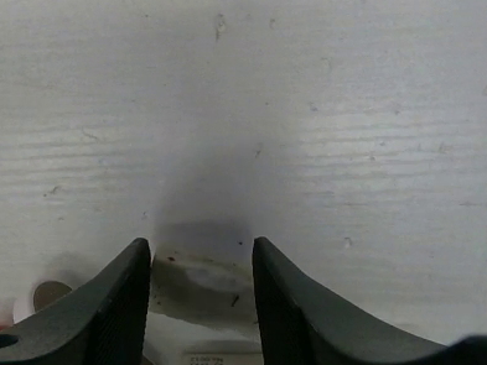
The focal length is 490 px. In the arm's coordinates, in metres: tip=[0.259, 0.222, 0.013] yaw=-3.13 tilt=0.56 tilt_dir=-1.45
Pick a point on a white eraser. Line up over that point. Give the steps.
White eraser: at (198, 285)
Where the gripper would land: (203, 231)
Offset right in the picture: about 0.000 m
Offset up in the picture: about -0.012 m
Picture right, in the arm's axes = (cos(yaw), sin(yaw)) = (cos(-3.13), sin(-3.13)) = (-1.000, -0.012)
Picture up, in the arm's axes = (-sin(yaw), cos(yaw)) = (0.012, -1.000)
Move = offset right * picture right + offset up * picture up = 0.000 * (-1.000, -0.012) + (-0.012) * (0.012, -1.000) = (0.000, 0.012) m
New position = tip + move = (0.259, 0.222) + (0.000, 0.012) = (0.259, 0.234) m
Distance to move = sqrt(0.000^2 + 0.012^2) = 0.012 m
Lined up to begin with (within 0.02 m)? 0.012 < 0.02, so yes
